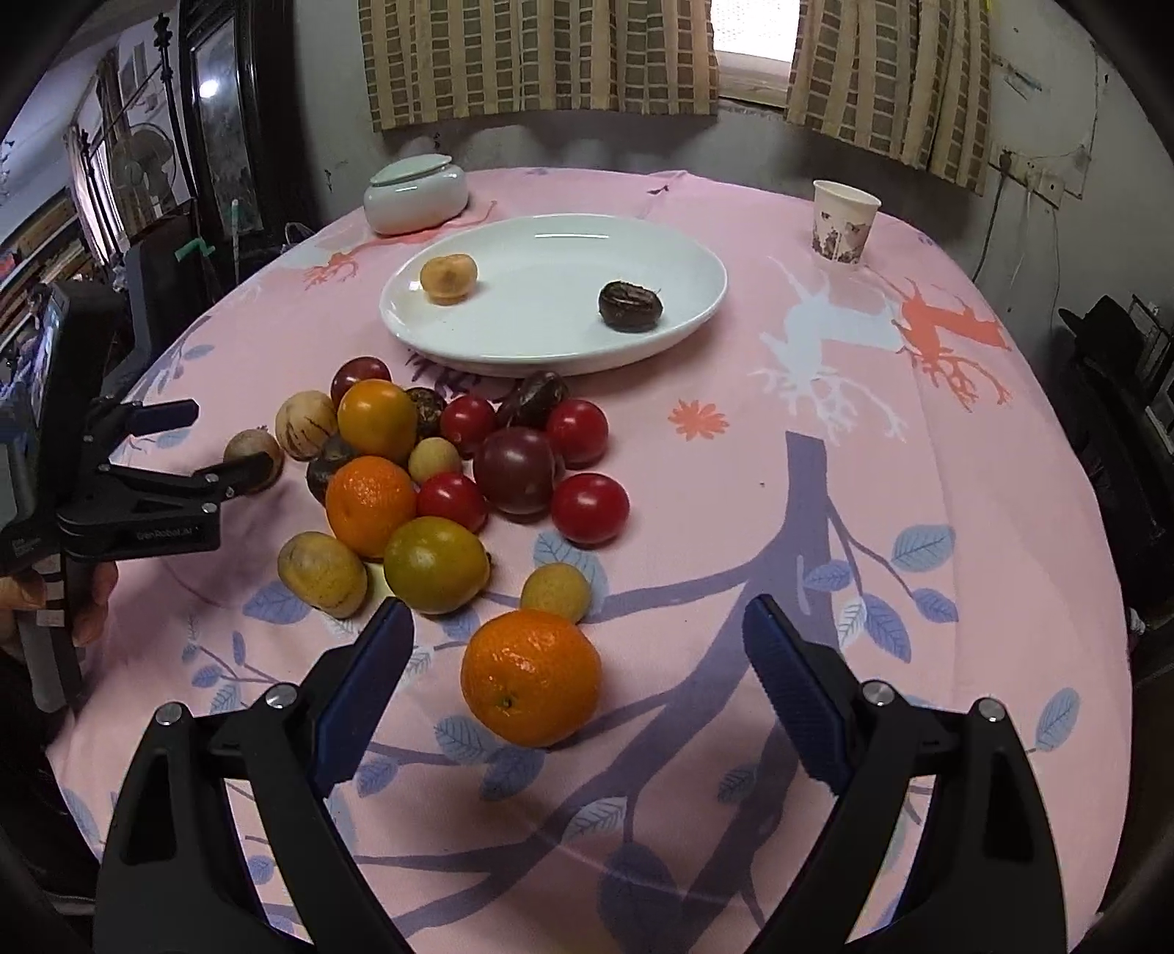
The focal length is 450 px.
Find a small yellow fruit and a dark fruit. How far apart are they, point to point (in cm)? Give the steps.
Small yellow fruit: pixel (556, 588), depth: about 16.2 cm
Dark fruit: pixel (515, 465), depth: about 18.7 cm
Offset across the image: about 4.9 cm
Depth offset = 18.7 - 16.2 = 2.5 cm
Distance = sqrt(offset across the image^2 + depth offset^2) = sqrt(4.9^2 + 2.5^2) = 5.5 cm
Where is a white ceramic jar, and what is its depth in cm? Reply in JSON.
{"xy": [413, 194], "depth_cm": 43.5}
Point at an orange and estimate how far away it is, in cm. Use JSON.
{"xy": [532, 674], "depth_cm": 12.4}
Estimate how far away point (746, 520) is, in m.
0.201
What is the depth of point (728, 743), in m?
0.139
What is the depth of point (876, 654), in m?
0.152
